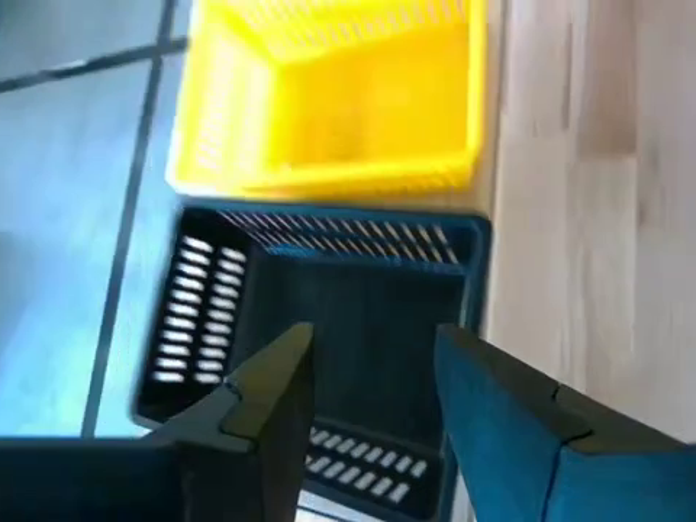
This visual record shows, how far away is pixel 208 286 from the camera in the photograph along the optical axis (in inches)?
9.88

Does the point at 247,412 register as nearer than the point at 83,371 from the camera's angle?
Yes

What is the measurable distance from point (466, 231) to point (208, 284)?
142 millimetres

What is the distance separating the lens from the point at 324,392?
0.23m

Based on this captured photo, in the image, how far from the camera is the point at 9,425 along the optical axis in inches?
72.20

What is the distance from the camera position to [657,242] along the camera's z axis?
1.040 feet

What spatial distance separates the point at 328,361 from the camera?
237mm

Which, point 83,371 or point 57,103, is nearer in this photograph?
point 83,371

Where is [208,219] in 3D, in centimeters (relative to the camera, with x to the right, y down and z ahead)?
(-7.2, -2.1, 24.1)

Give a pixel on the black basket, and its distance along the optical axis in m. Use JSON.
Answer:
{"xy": [353, 313], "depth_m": 0.235}

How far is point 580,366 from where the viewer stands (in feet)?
1.05

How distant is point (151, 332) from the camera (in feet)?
0.74

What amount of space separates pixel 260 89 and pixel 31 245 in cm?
211.8

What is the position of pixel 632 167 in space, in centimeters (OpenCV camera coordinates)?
(20.1, -6.6, 33.3)

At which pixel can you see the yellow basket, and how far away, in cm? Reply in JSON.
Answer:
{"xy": [338, 87], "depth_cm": 32.8}

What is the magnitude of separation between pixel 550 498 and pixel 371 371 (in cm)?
16.4

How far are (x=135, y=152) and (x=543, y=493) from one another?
2024 millimetres

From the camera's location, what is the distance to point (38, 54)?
7.493 ft

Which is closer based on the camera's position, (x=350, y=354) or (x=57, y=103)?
(x=350, y=354)
